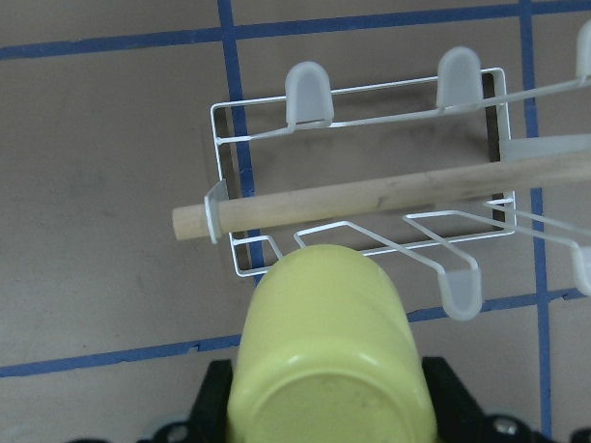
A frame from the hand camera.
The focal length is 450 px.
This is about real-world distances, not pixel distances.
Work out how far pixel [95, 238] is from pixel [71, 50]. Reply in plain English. My estimate is 14.1 centimetres.
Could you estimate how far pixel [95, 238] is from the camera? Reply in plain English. The camera is 34.7 centimetres from pixel [95, 238].
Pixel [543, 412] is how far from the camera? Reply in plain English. 40.2 centimetres.
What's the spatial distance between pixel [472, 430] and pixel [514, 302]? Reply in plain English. About 30.9 centimetres apart.
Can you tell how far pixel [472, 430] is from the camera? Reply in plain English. Roughly 11.2 centimetres.
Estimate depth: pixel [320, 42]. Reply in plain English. Around 34.3 centimetres.
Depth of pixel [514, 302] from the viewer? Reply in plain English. Estimated at 38.6 centimetres.
